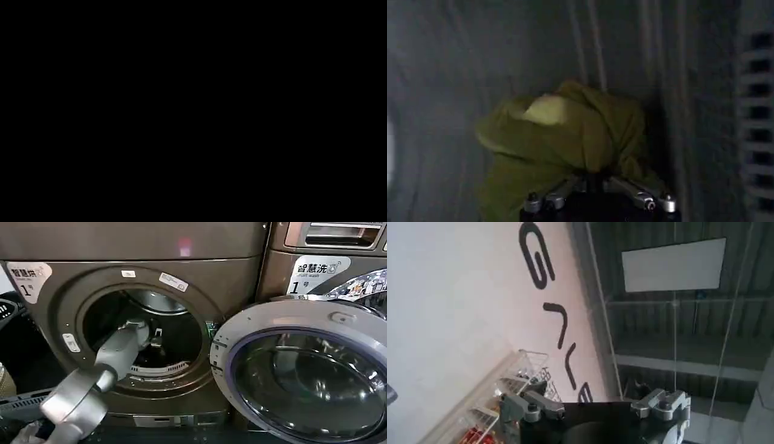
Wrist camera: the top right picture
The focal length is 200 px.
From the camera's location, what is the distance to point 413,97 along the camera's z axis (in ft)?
1.168

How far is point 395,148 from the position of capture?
1.254 feet

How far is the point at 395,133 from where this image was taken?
14.95 inches

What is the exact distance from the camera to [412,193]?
1.304 feet

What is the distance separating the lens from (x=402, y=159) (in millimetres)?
383

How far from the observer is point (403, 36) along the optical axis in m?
0.322

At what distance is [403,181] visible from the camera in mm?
394

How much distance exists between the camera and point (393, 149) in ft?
1.253
